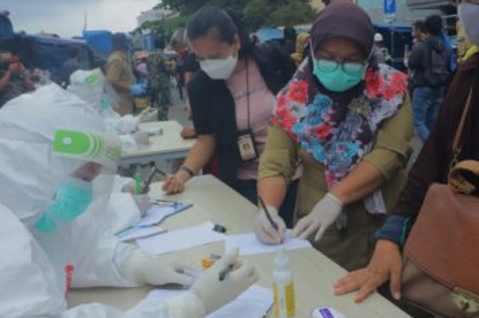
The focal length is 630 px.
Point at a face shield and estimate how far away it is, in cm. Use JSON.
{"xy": [80, 178], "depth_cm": 119.1}
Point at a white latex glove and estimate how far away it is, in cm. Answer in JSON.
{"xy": [212, 290], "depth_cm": 112.9}
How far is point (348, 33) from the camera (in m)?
1.44
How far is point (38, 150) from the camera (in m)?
1.06
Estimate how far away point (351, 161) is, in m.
1.50
